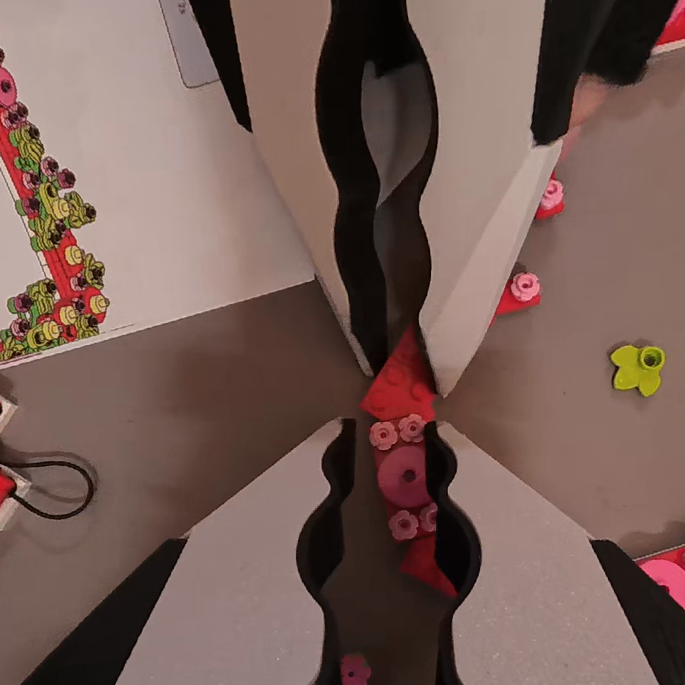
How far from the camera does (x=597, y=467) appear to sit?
156 mm

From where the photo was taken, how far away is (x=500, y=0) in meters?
0.108

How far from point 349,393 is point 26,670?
0.120 metres

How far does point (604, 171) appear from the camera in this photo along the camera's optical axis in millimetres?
181

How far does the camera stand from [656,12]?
12.1 centimetres

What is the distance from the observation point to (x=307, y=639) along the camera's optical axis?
7.2cm

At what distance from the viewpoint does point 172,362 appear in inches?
7.03

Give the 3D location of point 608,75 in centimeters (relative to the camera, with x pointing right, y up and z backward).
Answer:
(5.2, 4.9, -12.5)

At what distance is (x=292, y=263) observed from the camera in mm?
183

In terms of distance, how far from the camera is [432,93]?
12.1cm

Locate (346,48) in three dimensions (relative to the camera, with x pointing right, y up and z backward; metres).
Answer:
(0.002, 0.056, -0.135)

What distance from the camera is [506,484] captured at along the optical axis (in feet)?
0.337

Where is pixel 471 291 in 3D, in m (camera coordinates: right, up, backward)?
(0.029, 0.009, -0.132)
